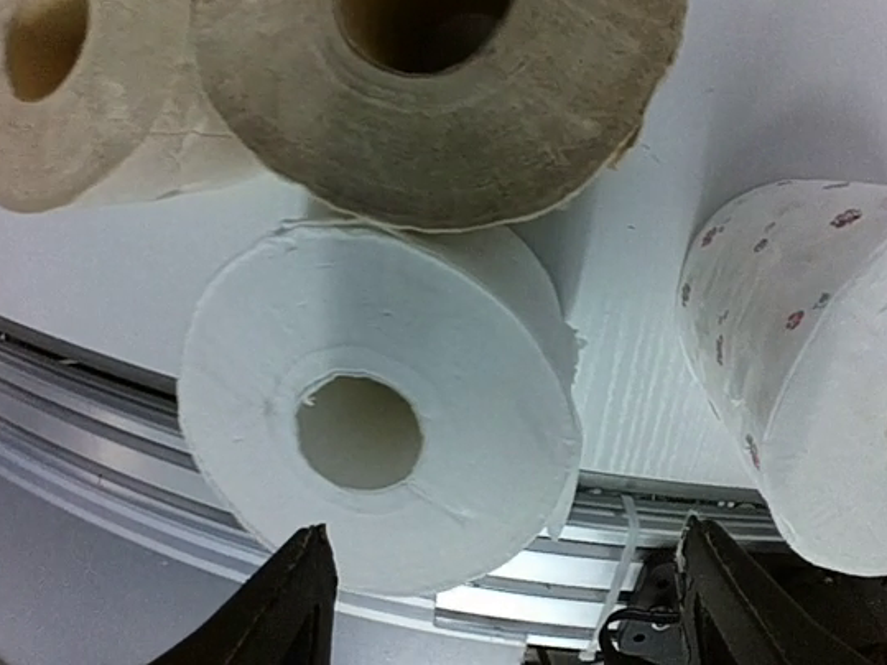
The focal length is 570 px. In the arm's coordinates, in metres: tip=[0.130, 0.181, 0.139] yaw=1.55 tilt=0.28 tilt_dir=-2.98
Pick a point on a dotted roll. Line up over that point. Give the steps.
Dotted roll: at (864, 369)
Where the gripper would land: (512, 448)
Offset right in the image ≈ 0.085 m
Offset up in the image ≈ 0.024 m
Image right, in the arm's axes = (cos(yaw), sin(yaw)) = (cos(1.55), sin(1.55)) = (0.021, 1.000)
Image up, in the arm's axes = (-sin(yaw), cos(yaw)) = (-1.000, 0.021)
Move = offset right × image right + offset up × image up = 0.085 × (0.021, 1.000) + 0.024 × (-1.000, 0.021) = (-0.022, 0.086) m
New position = tip + move = (0.130, 0.181) + (-0.022, 0.086) = (0.108, 0.267) m
Length of the move = √((-0.022)² + 0.086²) = 0.089 m
Already lined up (within 0.02 m)? 0.089 ≥ 0.02, so no
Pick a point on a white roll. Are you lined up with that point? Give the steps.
White roll: at (379, 410)
Where the gripper would land: (512, 448)
Offset right in the image ≈ -0.035 m
Offset up in the image ≈ 0.006 m
Image right, in the arm's axes = (cos(yaw), sin(yaw)) = (cos(1.55), sin(1.55)) = (0.021, 1.000)
Image up, in the arm's axes = (-sin(yaw), cos(yaw)) = (-1.000, 0.021)
Move = offset right × image right + offset up × image up = -0.035 × (0.021, 1.000) + 0.006 × (-1.000, 0.021) = (-0.007, -0.035) m
New position = tip + move = (0.130, 0.181) + (-0.007, -0.035) = (0.123, 0.146) m
Length of the move = √((-0.007)² + (-0.035)²) = 0.036 m
Lined up (within 0.02 m)? 0.036 ≥ 0.02, so no
